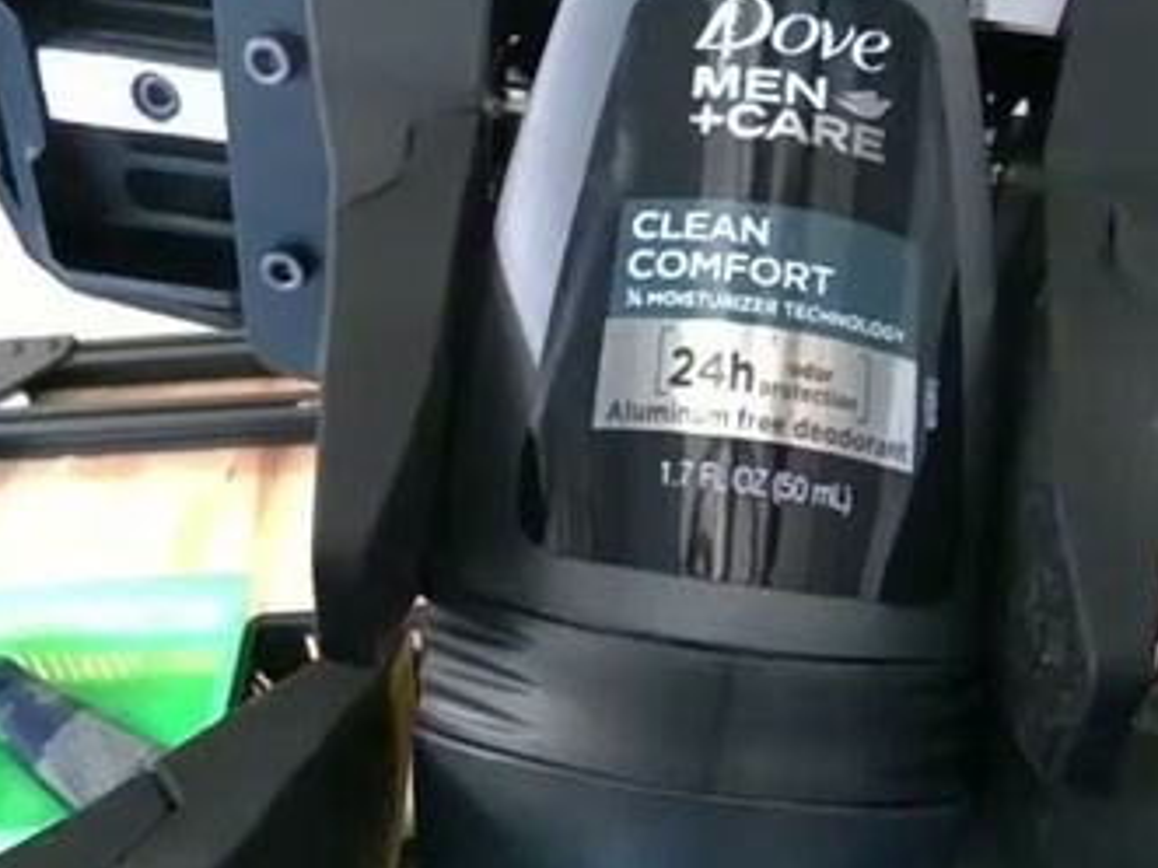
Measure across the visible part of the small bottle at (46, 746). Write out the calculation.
Real size ≈ 3.2 cm
Edge pixels: (30, 774), (74, 698)
Apparent size = √((74 - 30)² + (774 - 698)²) = 88 px
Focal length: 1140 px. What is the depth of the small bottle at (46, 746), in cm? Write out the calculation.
Distance = focal length · real size / apparent size = 1140 · 3.2 / 88 = 41.5 cm
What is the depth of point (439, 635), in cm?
8.8
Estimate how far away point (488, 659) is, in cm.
8.4
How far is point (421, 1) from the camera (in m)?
0.102
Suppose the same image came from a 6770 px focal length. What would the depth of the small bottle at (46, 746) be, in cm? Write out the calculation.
Distance = focal length · real size / apparent size = 6770 · 3.2 / 88 = 246.2 cm
